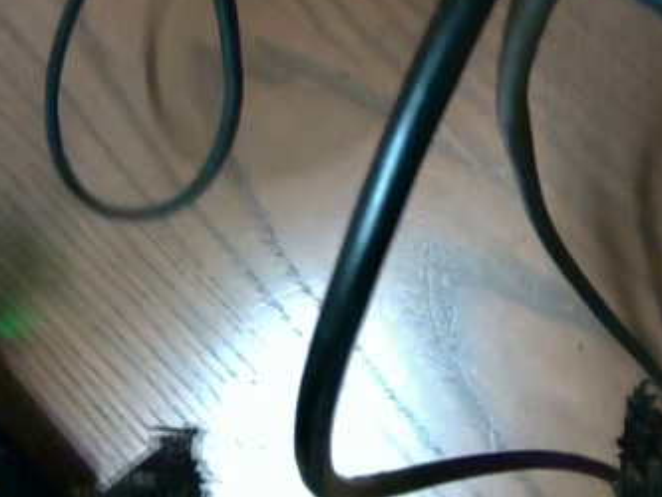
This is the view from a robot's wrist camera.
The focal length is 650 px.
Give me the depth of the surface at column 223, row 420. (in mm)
around 249 millimeters
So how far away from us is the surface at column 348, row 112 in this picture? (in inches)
around 8.9 inches
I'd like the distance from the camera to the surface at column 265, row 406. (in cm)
around 24.4 centimeters
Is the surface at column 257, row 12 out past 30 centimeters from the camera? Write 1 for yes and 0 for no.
0
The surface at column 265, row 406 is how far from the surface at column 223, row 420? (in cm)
around 1.8 centimeters
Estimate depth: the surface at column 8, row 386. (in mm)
around 281 millimeters
